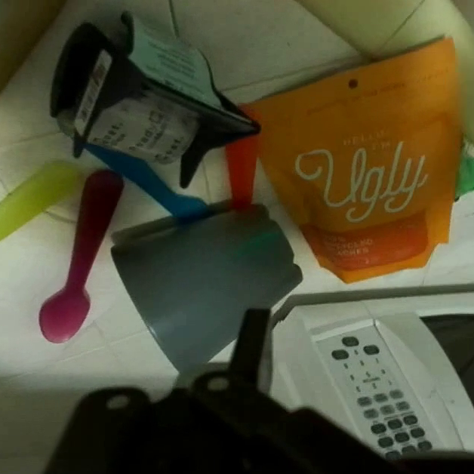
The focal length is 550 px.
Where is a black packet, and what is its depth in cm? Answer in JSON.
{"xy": [144, 112], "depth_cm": 24.4}
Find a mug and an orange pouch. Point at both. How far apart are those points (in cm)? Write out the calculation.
Mug: pixel (201, 283), depth ≈ 32.4 cm
Orange pouch: pixel (367, 165), depth ≈ 37.3 cm
Offset in the image plane ≈ 12.9 cm
Depth offset = 37.3 − 32.4 = 4.9 cm
Straight-line distance = √(offset in the image plane² + depth offset²) = √(12.9² + 4.9²) = 13.8 cm
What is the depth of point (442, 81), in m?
0.339
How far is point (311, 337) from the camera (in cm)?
47.6
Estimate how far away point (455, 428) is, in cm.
45.5
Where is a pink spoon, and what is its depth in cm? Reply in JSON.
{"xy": [80, 260], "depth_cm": 35.0}
